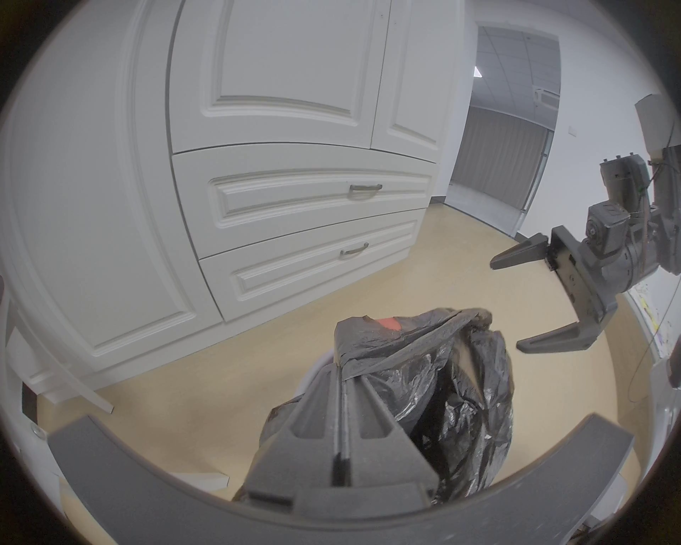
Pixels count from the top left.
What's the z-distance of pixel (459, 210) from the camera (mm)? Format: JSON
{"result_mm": 1969}
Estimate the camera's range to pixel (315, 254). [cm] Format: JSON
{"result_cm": 47.2}
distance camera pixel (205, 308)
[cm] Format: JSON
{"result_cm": 34.4}
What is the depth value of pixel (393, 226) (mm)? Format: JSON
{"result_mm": 627}
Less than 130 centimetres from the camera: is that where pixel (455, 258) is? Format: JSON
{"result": true}
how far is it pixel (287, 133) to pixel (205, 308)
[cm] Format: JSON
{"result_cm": 38.5}
